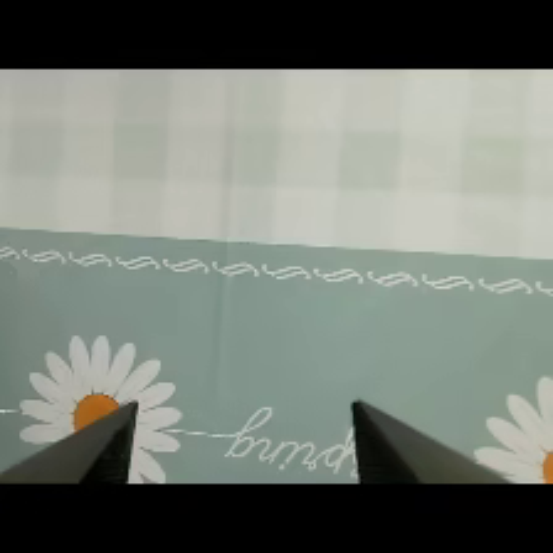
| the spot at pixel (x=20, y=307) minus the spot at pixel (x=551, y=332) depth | 59 millimetres. |
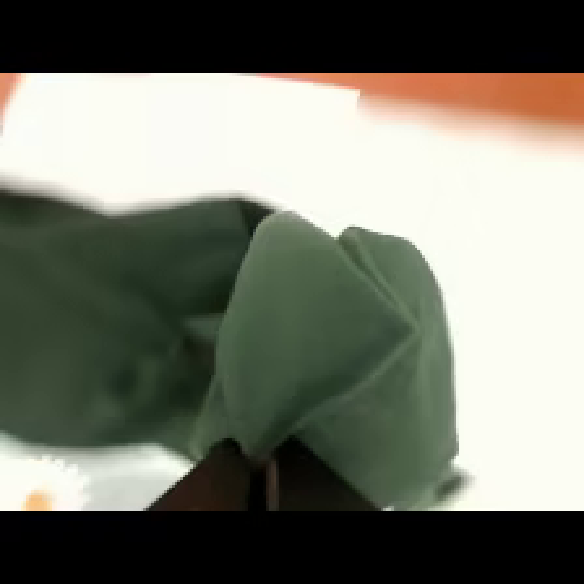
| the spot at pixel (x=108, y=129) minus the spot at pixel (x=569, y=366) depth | 255 millimetres. |
